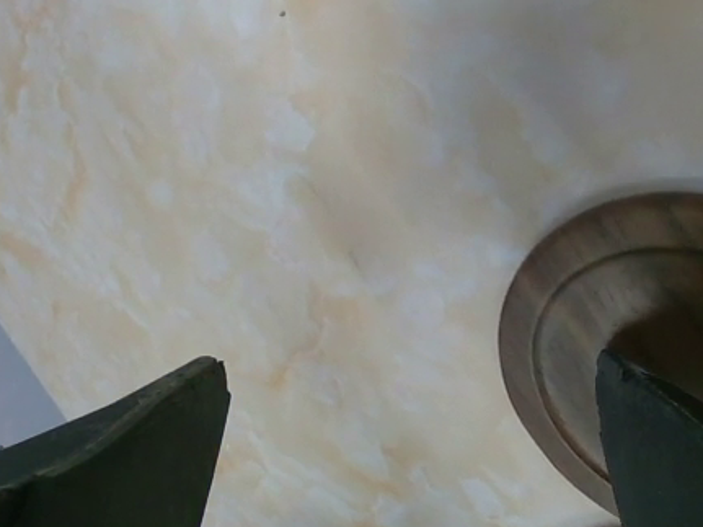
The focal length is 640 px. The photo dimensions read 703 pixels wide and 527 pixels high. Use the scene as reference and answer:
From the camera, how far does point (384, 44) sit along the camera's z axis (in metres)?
0.160

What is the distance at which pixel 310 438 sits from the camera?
0.252 m

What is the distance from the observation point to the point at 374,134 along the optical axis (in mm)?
172

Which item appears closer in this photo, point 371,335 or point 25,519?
point 25,519

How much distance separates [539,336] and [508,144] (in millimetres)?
48

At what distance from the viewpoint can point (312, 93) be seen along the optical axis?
0.182 meters

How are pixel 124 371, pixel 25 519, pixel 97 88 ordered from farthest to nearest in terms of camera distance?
pixel 124 371, pixel 97 88, pixel 25 519

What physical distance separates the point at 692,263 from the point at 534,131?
0.045m

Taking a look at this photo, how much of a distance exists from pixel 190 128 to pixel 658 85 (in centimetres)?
15.5

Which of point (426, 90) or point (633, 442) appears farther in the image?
point (426, 90)

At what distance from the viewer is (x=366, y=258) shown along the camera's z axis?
0.193 m

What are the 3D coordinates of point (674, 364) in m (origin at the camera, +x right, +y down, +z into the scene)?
(0.071, 0.022, 0.134)

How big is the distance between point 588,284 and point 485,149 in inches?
1.58

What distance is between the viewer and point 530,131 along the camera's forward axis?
0.468 feet

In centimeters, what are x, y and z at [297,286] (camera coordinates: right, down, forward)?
(-1.8, 0.8, 21.9)

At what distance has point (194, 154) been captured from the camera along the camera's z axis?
228mm

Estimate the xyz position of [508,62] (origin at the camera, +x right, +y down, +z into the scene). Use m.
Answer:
(0.035, -0.044, 0.140)

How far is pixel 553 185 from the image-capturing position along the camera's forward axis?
14.4cm

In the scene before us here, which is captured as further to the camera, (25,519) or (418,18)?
(418,18)

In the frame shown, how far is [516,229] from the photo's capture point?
0.154 metres

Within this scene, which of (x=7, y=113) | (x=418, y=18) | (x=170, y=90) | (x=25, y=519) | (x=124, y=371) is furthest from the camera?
(x=124, y=371)

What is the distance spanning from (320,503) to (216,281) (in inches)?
4.05
